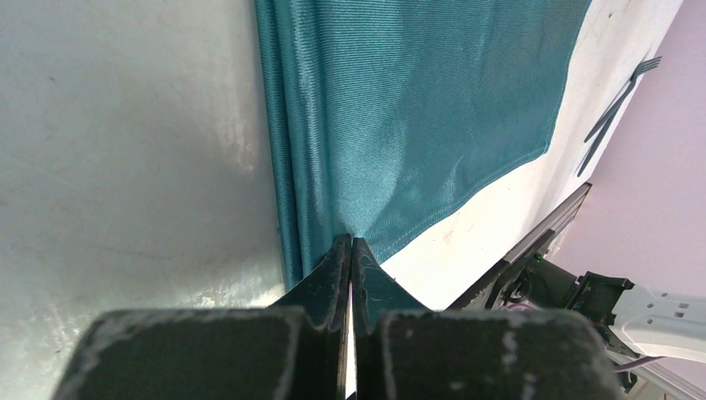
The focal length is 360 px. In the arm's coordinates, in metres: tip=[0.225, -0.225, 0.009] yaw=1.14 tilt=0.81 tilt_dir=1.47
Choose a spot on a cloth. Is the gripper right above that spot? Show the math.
Cloth: pixel (415, 85)
Going straight down, the gripper lands at: (342, 238)
Gap right in the picture ≈ 0.038 m
Gap up in the picture ≈ 0.057 m
Picture right, in the arm's axes = (cos(yaw), sin(yaw)) = (cos(1.14), sin(1.14)) = (0.418, 0.909)
Picture up, in the arm's axes = (-sin(yaw), cos(yaw)) = (-0.909, 0.418)
Move = gap right × picture right + gap up × picture up = 0.038 × (0.418, 0.909) + 0.057 × (-0.909, 0.418) = (-0.036, 0.058) m
Goal = tip + move = (0.225, -0.225) + (-0.036, 0.058) = (0.189, -0.167) m
Length of the move = √((-0.036)² + 0.058²) = 0.068 m
Lined up (within 0.02 m)? 0.068 ≥ 0.02, so no
